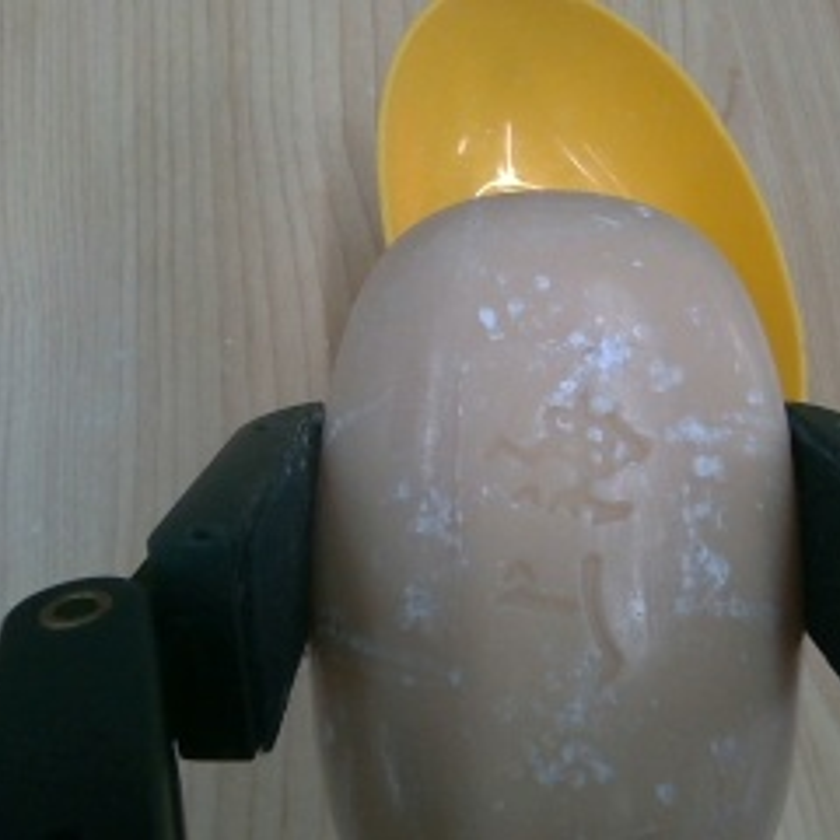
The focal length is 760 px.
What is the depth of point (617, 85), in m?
0.163
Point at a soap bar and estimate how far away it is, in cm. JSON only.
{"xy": [554, 642], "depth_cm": 6.7}
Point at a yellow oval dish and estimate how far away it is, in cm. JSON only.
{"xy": [537, 99], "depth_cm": 16.6}
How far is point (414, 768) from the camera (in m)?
0.067
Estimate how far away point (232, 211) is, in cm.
19.7
